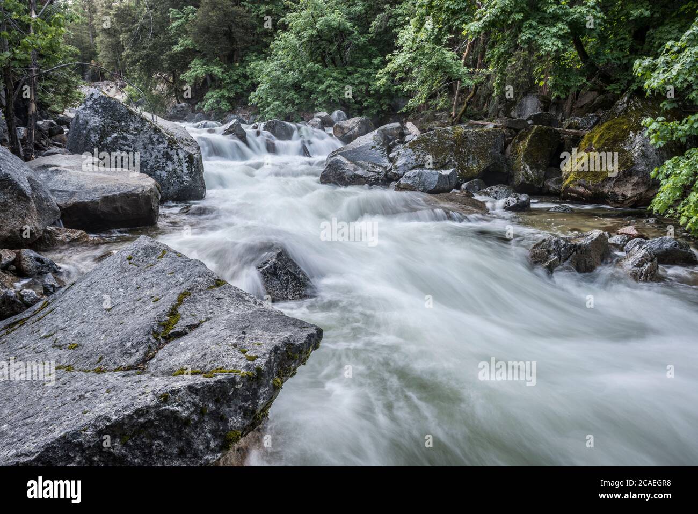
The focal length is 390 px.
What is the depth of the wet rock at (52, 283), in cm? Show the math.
Edge pixels: (43, 294), (61, 281)
Actual size ≈ 25.1 cm
Size in pixels = sqrt((61 - 43)^2 + (294 - 281)^2) = 22 px
Distance = focal length * actual size / size in pixels = 390 * 25.1 / 22 = 445.0 cm
